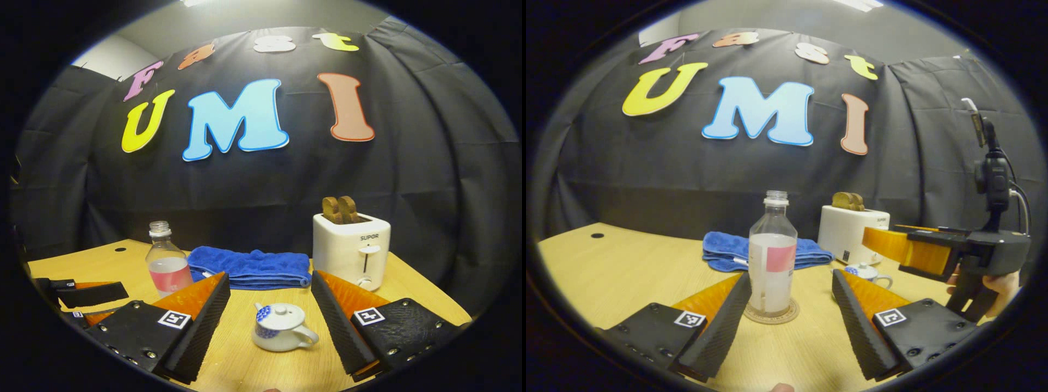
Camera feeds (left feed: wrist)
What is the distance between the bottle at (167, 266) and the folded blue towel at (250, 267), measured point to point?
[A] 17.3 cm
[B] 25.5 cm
B
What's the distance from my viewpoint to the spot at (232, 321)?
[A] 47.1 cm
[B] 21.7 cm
B
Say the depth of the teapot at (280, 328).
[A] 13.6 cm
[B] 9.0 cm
A
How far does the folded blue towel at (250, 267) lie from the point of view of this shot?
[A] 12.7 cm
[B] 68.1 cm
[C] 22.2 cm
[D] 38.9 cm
D
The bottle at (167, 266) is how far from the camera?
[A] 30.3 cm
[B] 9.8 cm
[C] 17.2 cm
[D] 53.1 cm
C
